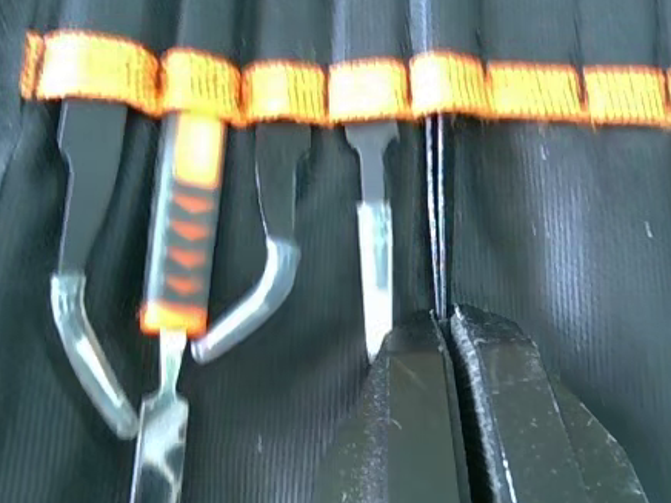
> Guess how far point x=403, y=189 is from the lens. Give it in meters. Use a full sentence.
From the lens, point x=403, y=189 is about 0.104m away.
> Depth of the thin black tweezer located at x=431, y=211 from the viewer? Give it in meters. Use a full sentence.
The z-distance from the camera to the thin black tweezer located at x=431, y=211 is 0.103m.
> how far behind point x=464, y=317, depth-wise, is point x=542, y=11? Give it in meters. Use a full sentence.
Seen from the camera, point x=542, y=11 lies further off than point x=464, y=317 by about 0.023m.
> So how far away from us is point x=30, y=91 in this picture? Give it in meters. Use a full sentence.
The depth of point x=30, y=91 is 0.103m.
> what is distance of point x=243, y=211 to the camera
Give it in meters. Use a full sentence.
By my estimate, point x=243, y=211 is 0.102m from the camera.
